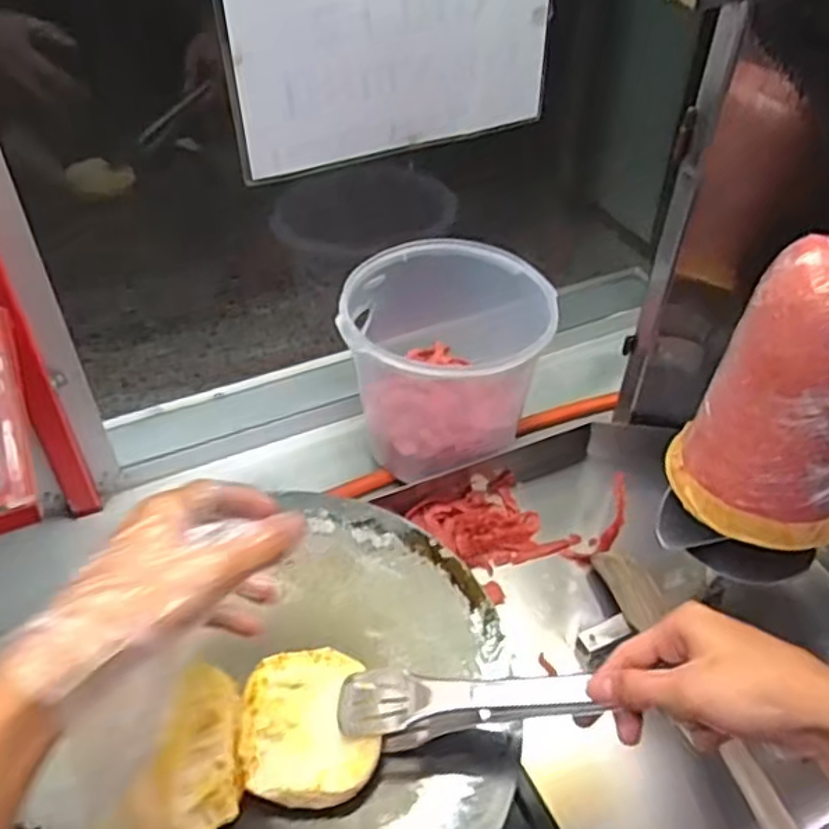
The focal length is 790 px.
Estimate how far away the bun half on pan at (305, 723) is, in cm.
50.1
